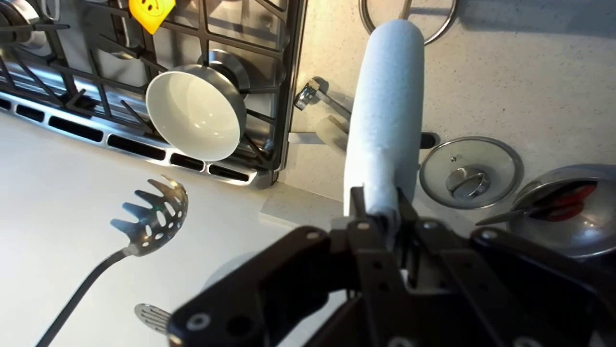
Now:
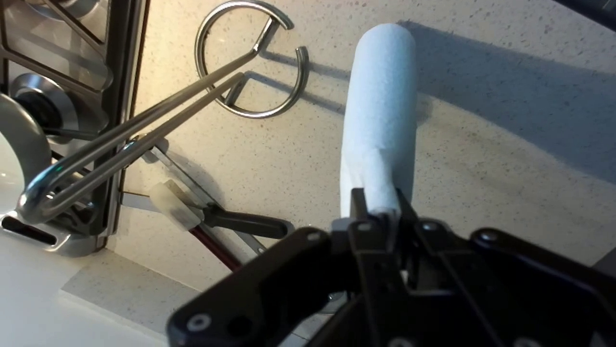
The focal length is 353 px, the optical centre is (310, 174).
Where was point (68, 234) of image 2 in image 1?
[255, 172]
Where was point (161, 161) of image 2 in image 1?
[323, 100]
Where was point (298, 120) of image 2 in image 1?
[444, 41]
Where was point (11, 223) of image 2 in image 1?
[214, 169]
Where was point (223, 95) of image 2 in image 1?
hidden
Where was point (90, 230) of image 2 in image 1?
[272, 166]
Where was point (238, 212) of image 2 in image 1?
hidden
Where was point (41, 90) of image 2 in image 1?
[220, 62]
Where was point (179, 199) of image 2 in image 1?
[340, 129]
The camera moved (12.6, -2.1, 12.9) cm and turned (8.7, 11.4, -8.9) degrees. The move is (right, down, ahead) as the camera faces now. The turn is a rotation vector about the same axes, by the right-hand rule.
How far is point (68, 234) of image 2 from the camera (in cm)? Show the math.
Match in image 1: (255, 172)
Lens distortion: small
Without the rotation = (255, 172) rotated by (-8.7, -11.4, 8.9) degrees = (176, 212)
Disparity in x = 176 − 68 = 108 px
Pixels from centre = 176 − 310 = -134 px
Depth = (focal length × move right − pixels from centre × move ahead) ÷ disparity = (353 × 12.6 − (-134) × 12.9) ÷ 108 = (4447.8 − (-1728.6)) ÷ 108 = 6176.4 ÷ 108 = 57.2 cm
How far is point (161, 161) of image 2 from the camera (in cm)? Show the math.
Match in image 1: (323, 100)
Lens distortion: small
Without the rotation = (323, 100) rotated by (-8.7, -11.4, 8.9) degrees = (260, 152)
Disparity in x = 260 − 161 = 99 px
Pixels from centre = 260 − 310 = -50 px
Depth = (focal length × move right − pixels from centre × move ahead) ÷ disparity = (353 × 12.6 − (-50) × 12.9) ÷ 99 = (4447.8 − (-645)) ÷ 99 = 5092.8 ÷ 99 = 51.4 cm
